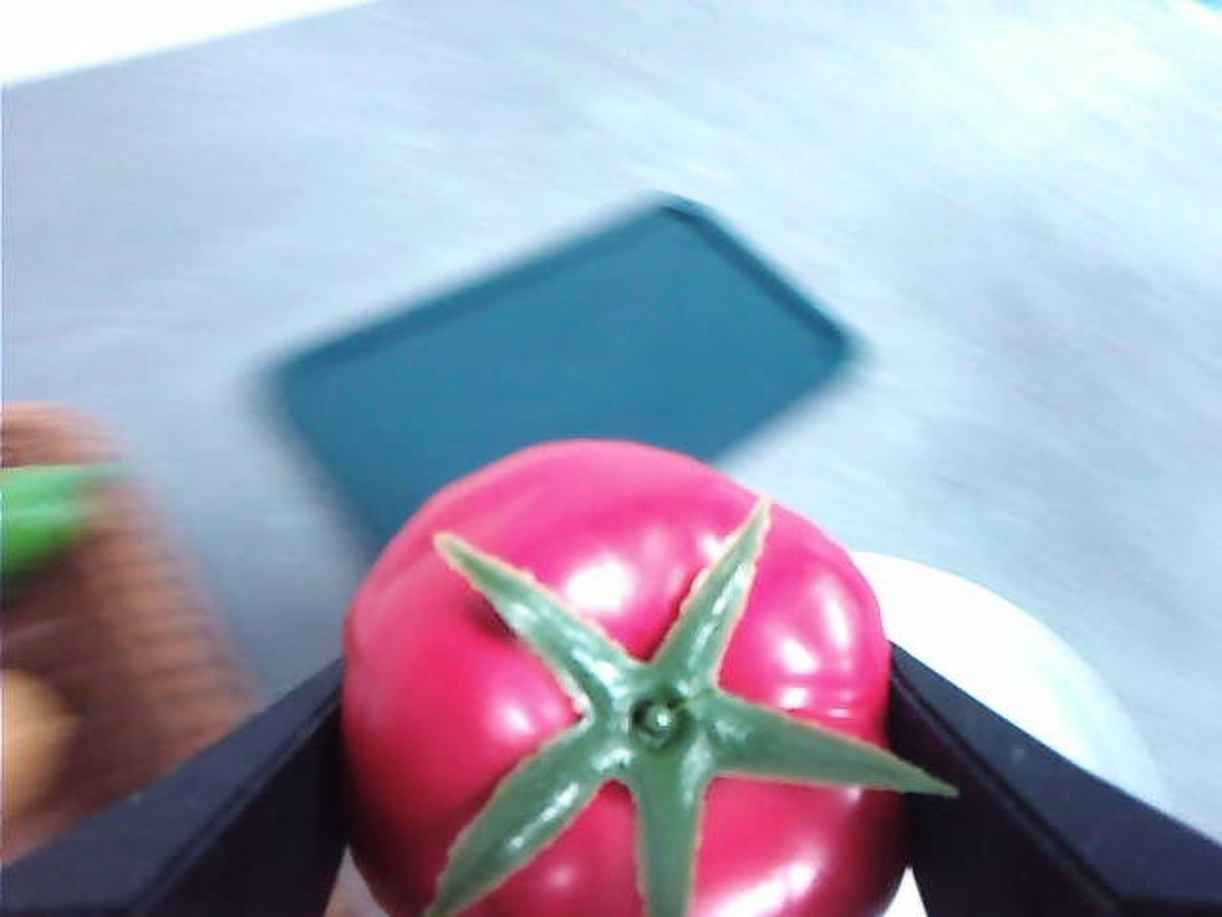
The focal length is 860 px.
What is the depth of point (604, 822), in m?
0.085
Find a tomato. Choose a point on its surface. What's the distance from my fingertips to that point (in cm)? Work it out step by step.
Where the fingertips would meet: pixel (632, 667), depth ~ 12.3 cm
Tomato: pixel (617, 526), depth ~ 9.8 cm
Forward = object depth - fingertip depth = 9.8 - 12.3 = -2.5 cm
Right of the fingertips ~ -0.2 cm
Down from the fingertips ~ -2.2 cm
Straight-line distance = sqrt(forward**2 + right**2 + down**2) = sqrt((-2.5)**2 + (-0.2)**2 + (-2.2)**2) = 3.3 cm
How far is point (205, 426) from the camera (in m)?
0.375
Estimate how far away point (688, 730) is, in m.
0.085
